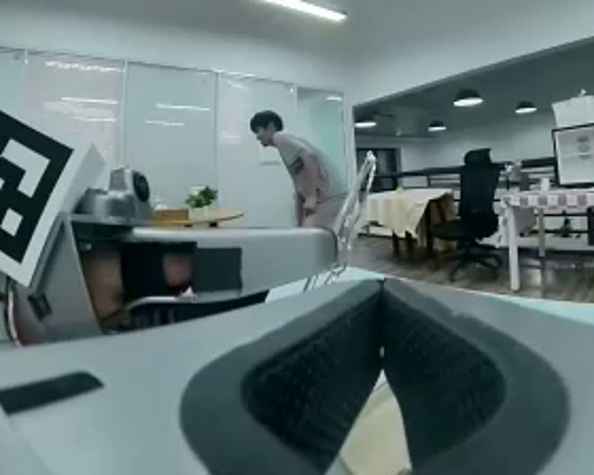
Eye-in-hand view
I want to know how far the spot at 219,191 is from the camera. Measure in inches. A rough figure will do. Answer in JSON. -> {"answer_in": 161}
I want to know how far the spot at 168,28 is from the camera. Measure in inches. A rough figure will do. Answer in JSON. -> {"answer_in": 131}
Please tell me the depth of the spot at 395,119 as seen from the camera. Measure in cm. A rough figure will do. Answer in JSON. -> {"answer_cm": 519}
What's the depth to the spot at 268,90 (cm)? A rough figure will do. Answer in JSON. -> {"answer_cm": 414}
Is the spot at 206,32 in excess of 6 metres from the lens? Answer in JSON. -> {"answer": false}
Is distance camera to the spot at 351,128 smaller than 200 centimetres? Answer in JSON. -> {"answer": false}
